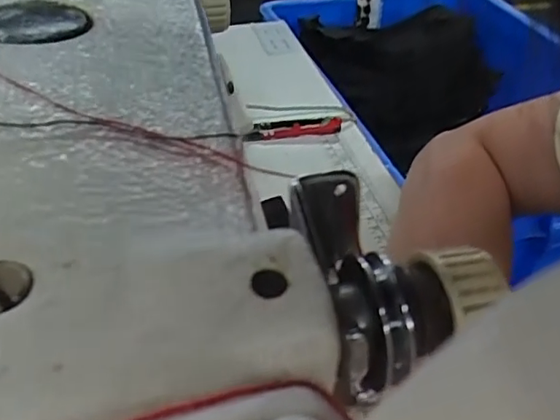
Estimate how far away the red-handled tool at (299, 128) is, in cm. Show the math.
Edge pixels: (243, 138), (341, 124)
Physical size across the line of sight ≈ 8.3 cm
Size in the image = √((341 - 243)² + (138 - 124)²) = 99 px
Focal length ≈ 580 px
Distance from the camera = focal length × physical size / size in the image = 580 × 8.3 / 99 = 48.6 cm
